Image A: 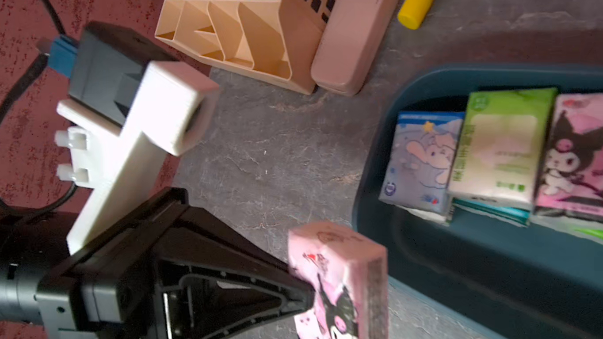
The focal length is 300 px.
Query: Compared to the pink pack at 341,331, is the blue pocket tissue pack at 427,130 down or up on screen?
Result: Up.
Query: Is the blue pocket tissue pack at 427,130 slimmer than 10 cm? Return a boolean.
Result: True
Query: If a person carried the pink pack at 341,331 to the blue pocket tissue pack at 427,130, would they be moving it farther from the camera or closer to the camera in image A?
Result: Farther.
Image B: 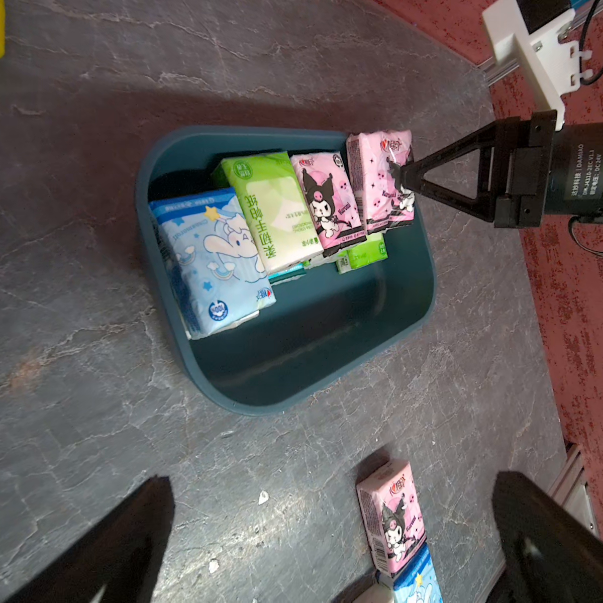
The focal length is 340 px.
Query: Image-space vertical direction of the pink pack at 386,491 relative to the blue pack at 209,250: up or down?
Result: Down.
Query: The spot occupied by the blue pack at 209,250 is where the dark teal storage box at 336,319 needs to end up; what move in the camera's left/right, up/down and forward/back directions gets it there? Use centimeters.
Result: 7.3 cm left, 4.4 cm up and 13.1 cm back.
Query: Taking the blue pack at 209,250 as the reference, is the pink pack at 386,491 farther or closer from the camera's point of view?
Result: Farther.
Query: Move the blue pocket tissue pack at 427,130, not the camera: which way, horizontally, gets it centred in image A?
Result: Left.
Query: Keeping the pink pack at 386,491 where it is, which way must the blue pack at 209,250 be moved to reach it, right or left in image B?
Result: Right.
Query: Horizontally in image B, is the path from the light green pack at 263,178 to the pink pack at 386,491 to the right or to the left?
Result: Right.
